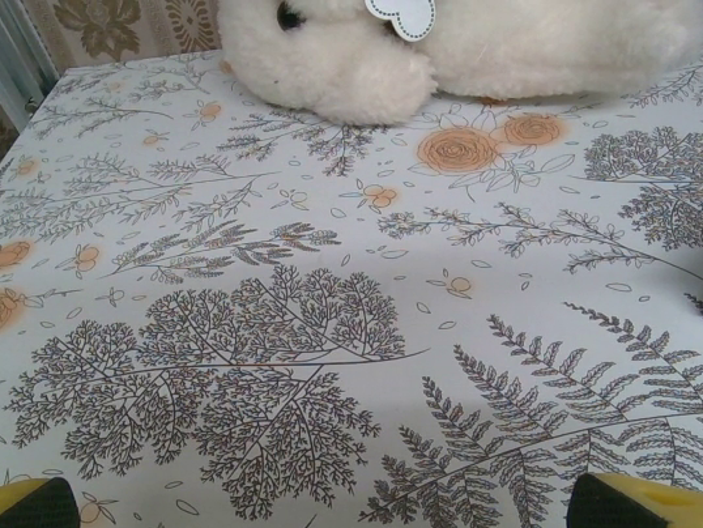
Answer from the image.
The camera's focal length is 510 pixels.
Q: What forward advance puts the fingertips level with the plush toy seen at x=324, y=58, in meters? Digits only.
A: 0.217
